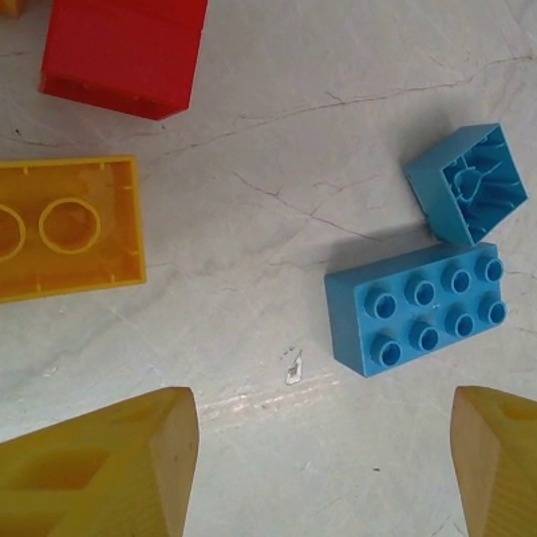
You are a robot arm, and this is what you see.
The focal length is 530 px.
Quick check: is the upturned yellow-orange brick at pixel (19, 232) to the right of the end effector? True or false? False.
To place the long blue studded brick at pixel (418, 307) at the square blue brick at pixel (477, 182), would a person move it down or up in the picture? Up.
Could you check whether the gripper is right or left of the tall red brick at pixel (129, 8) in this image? Right.
